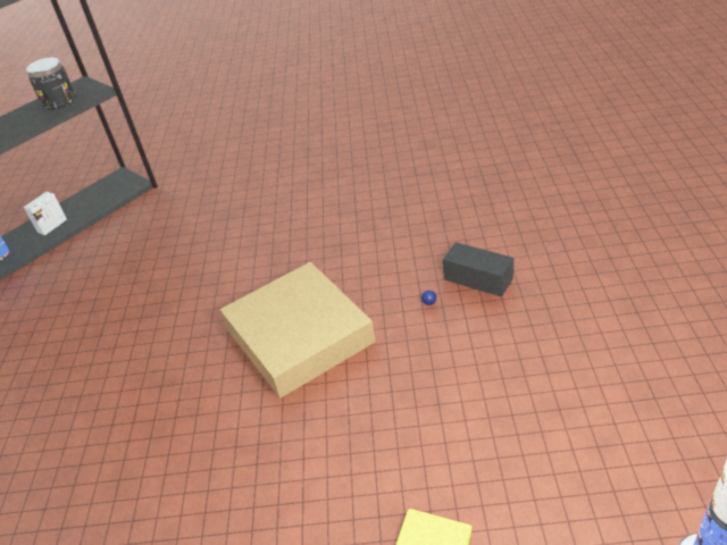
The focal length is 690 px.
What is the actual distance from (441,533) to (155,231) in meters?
1.069

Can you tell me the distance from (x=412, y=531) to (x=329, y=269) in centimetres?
65.8

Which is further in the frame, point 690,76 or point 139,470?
point 690,76

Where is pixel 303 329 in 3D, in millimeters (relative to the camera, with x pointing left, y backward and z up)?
(114, -1314, -109)

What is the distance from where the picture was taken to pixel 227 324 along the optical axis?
4.550 ft

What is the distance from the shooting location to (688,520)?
101.1cm

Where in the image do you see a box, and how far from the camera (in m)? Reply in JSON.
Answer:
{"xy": [478, 269], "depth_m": 1.381}

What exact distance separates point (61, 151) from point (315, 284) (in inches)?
44.89

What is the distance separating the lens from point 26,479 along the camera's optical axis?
1206 millimetres

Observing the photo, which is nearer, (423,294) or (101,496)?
(101,496)

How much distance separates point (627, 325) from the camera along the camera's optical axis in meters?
1.302

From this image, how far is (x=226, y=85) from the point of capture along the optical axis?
2.293 meters

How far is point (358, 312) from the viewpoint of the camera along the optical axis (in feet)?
4.364

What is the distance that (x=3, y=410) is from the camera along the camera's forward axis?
4.378 ft

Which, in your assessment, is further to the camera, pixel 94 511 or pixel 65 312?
pixel 65 312

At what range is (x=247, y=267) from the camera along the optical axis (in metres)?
1.569

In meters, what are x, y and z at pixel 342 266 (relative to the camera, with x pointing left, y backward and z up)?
(0.047, -1.531, 0.014)

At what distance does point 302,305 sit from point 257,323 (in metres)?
0.095
